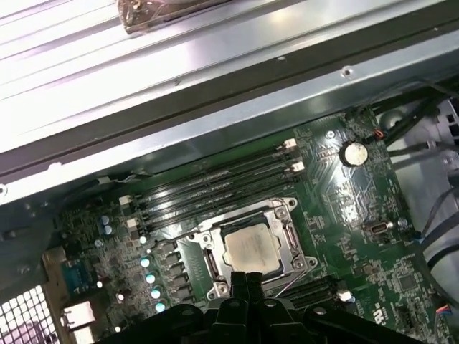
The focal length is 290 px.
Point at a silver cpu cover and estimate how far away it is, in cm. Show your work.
Position in the image: (252, 238)
Opposite edges: (206, 265), (297, 234)
Size in pixels = sqrt((297 - 206)^2 + (265 - 234)^2) = 96 px
Physical size: about 8.3 cm
Depth = focal length * physical size / size in pixels = 290 * 8.3 / 96 = 25.1 cm
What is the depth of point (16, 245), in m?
0.18
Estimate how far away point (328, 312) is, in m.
0.10
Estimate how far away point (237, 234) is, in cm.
24.5
